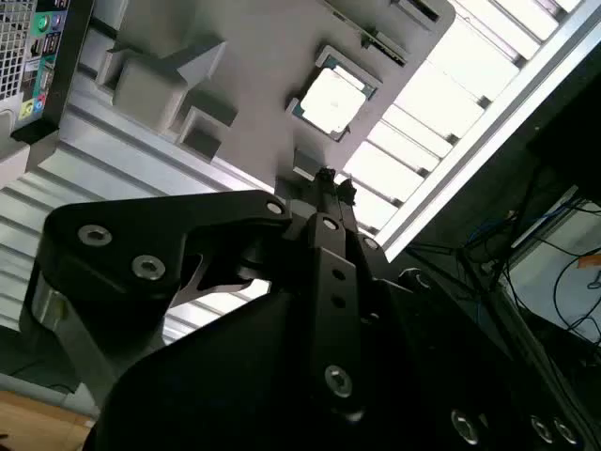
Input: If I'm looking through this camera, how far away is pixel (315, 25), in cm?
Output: It's about 28.8 centimeters away.
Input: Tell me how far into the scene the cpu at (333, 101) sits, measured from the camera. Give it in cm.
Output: About 30.5 centimeters.
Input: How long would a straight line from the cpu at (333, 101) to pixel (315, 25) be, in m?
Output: Around 0.058 meters, point to point.
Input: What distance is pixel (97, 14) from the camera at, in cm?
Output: Looks like 29.2 centimeters.
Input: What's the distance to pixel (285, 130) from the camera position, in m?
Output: 0.333 meters from the camera.
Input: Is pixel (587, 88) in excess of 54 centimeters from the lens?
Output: yes
